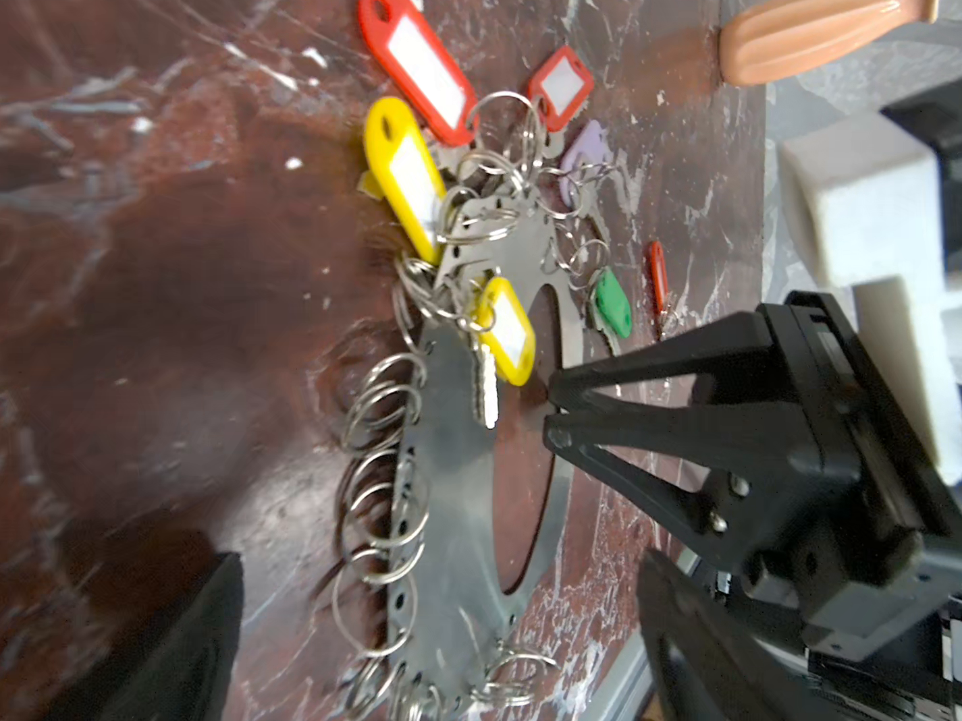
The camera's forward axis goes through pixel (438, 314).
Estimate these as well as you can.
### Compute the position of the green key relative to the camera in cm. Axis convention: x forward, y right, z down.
(23.1, 8.7, -1.0)

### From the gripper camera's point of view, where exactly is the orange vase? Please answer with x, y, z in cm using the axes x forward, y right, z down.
(34.6, 28.5, -20.8)

